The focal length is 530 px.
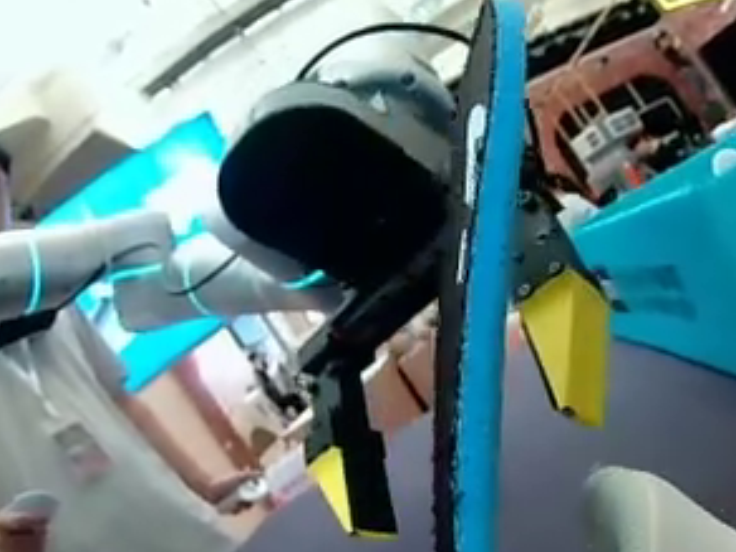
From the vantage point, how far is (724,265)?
0.268m

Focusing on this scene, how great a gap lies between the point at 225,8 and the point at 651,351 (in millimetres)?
6000

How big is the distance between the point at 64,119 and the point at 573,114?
231.14 inches

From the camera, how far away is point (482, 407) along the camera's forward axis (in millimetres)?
73

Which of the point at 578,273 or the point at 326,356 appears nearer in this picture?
the point at 578,273

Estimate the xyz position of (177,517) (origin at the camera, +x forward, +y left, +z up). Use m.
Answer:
(0.819, 0.346, -0.401)

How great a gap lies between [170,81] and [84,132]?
1.173 meters

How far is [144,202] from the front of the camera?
1530 mm

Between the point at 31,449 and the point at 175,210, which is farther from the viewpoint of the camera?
the point at 175,210

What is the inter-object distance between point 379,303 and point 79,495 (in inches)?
30.16

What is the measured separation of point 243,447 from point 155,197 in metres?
3.664

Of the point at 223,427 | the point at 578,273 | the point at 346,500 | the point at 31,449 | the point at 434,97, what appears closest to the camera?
the point at 578,273

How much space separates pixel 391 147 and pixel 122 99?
6.060 metres

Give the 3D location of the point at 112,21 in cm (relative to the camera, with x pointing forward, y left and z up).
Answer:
(452.2, 259.6, 272.4)

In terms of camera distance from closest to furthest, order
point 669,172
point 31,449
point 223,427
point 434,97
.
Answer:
point 434,97
point 669,172
point 31,449
point 223,427

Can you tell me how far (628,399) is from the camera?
1.319 feet

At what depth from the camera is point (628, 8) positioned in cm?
571.3

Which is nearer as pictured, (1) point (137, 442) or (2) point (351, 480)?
(2) point (351, 480)

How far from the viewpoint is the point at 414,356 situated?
3.051 m

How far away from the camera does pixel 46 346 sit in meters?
0.789

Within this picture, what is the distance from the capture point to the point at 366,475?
0.622 ft

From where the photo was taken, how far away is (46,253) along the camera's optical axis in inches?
22.21

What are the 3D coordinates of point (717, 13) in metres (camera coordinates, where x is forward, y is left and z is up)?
(4.407, -3.548, 3.173)
